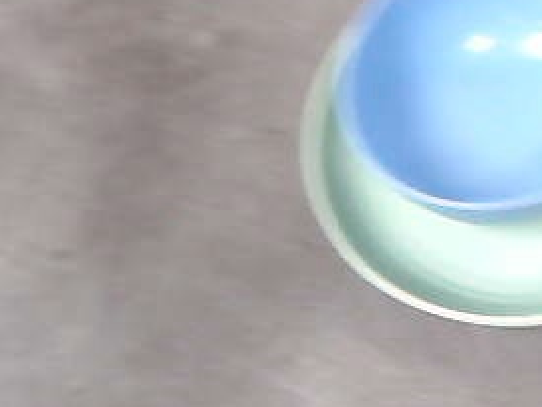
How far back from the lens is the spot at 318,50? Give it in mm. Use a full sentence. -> From the look of it, the spot at 318,50 is 476 mm from the camera.
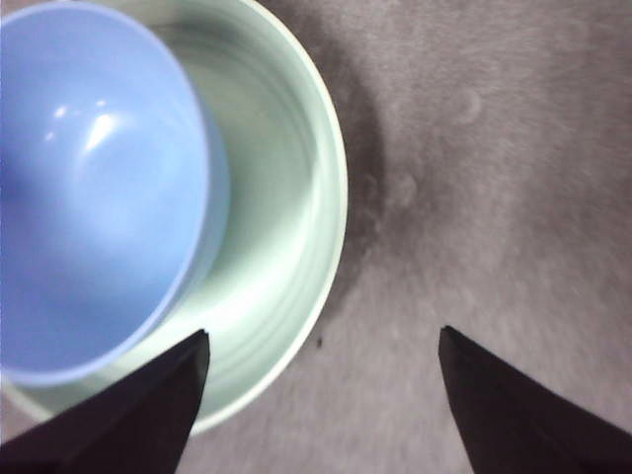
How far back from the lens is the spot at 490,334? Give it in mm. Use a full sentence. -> From the look of it, the spot at 490,334 is 180 mm from the camera.
